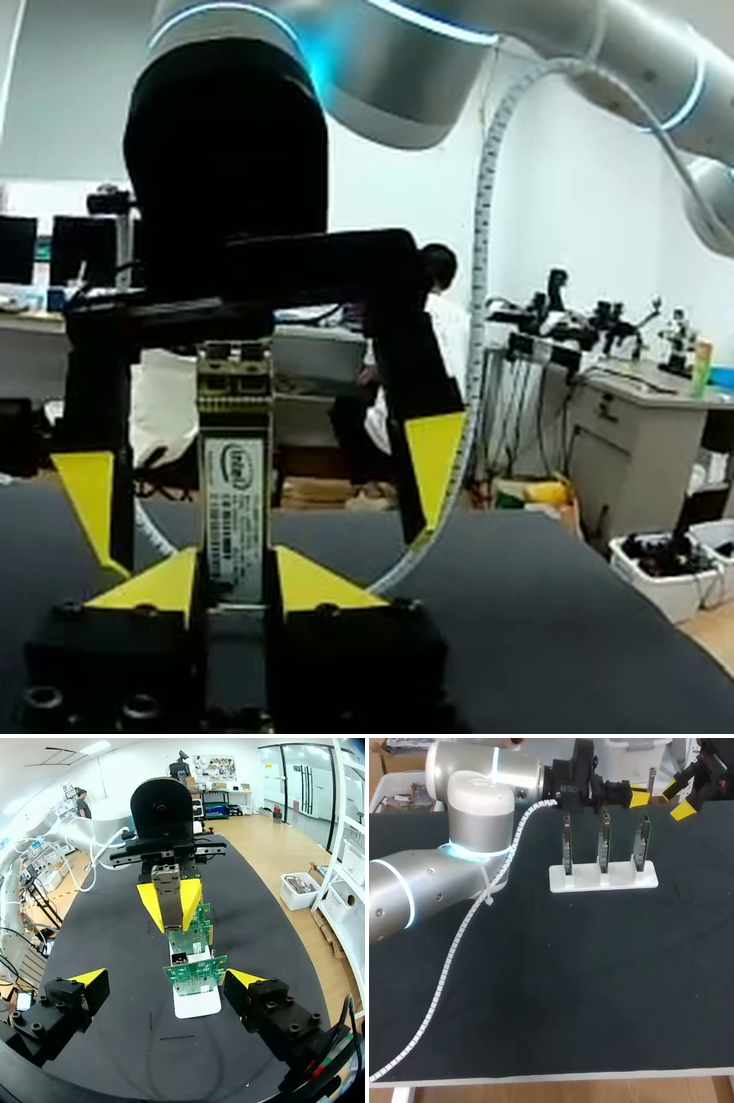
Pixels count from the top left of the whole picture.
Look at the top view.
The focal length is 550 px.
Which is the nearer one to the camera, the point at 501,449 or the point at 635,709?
the point at 635,709

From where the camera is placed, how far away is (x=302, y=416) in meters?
2.682

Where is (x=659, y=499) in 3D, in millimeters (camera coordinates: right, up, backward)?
(1121, -486, -1825)

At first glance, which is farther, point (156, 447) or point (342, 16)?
point (156, 447)

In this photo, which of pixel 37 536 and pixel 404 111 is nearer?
pixel 404 111

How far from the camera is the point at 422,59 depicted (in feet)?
0.891

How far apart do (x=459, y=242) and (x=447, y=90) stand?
2.850 m

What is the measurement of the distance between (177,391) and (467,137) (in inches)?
86.02

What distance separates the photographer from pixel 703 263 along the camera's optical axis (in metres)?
2.774

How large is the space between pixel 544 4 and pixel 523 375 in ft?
7.747

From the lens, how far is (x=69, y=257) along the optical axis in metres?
2.313

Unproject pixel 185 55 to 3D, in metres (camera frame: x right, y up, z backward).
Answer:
(-0.052, 0.098, -0.146)

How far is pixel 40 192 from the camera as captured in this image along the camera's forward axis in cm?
251.4

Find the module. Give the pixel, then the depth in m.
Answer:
[234, 470], 0.101 m

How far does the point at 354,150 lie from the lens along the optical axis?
9.369ft

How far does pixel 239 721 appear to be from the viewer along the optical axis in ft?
0.401

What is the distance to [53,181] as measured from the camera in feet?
8.258

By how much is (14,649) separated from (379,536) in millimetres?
375
